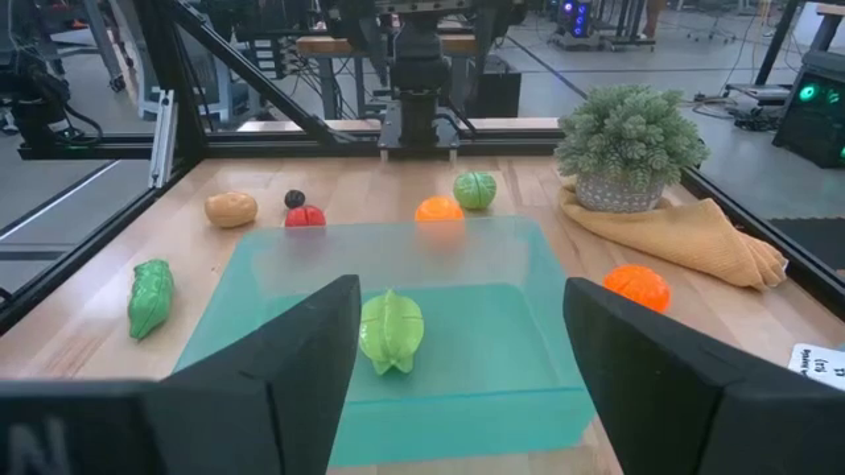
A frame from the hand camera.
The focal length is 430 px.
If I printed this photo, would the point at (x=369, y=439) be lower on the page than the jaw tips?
yes
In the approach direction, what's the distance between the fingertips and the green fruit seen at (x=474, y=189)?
39.9 centimetres
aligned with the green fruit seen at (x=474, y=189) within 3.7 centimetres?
no
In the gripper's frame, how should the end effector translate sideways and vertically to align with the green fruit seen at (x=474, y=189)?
right by 5.2 centimetres and down by 7.3 centimetres
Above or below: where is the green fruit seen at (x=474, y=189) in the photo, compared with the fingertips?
above
